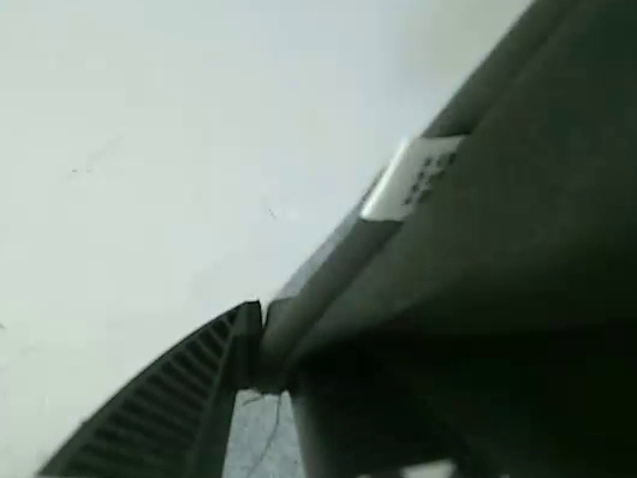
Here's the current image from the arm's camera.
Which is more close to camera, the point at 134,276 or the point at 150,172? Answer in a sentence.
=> Between the point at 134,276 and the point at 150,172, the one closer to the camera is the point at 150,172.
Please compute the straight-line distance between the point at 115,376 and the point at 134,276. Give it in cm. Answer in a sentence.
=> The point at 134,276 lies at a distance from the point at 115,376 of about 11.7 centimeters.
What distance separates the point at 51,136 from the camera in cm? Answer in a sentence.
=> Measured from the camera, the point at 51,136 is 31.4 centimeters away.
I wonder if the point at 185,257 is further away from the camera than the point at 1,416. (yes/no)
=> no
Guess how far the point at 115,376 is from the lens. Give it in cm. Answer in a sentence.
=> As far as I can tell, the point at 115,376 is 46.2 centimeters from the camera.
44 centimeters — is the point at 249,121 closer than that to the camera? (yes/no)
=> yes
